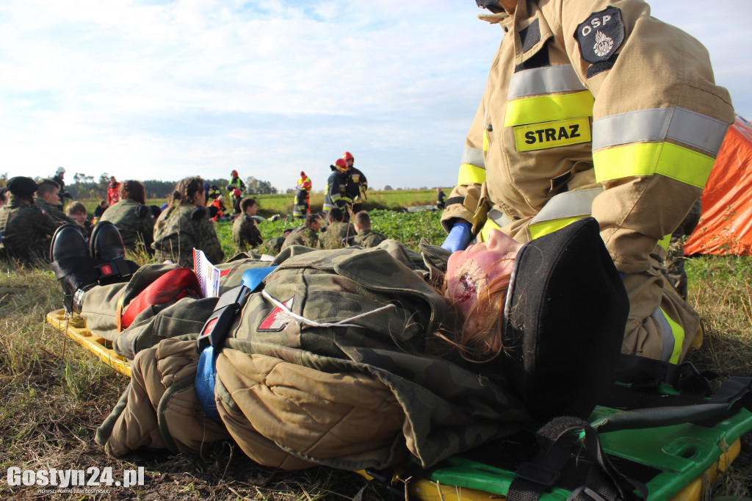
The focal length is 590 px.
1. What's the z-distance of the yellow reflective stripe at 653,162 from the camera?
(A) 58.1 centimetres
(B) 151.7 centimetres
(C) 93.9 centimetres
C
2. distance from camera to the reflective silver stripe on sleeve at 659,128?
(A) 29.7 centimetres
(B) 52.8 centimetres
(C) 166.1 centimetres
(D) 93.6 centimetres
D
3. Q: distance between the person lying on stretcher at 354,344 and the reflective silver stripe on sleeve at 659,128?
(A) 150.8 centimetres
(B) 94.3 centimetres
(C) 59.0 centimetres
C
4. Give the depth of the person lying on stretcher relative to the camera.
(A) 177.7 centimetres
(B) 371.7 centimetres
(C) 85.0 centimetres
C
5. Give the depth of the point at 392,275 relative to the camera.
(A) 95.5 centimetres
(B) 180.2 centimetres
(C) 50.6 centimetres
A
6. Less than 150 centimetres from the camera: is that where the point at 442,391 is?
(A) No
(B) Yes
B
